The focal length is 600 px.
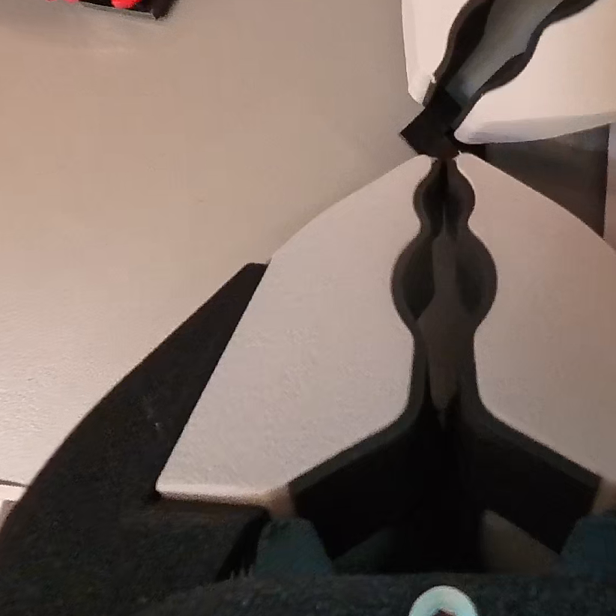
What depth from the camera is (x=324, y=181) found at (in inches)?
5.78

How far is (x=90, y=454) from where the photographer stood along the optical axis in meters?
0.08

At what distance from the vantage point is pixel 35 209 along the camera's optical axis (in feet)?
0.49

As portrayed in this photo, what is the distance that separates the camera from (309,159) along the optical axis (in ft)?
0.48

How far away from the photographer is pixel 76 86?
0.483ft

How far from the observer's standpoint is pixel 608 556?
0.187ft

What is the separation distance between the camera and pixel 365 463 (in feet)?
0.23

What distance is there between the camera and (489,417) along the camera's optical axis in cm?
7.1

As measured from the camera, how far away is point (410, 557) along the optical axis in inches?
6.05

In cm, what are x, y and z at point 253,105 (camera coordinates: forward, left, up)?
(14.6, 1.2, 4.9)
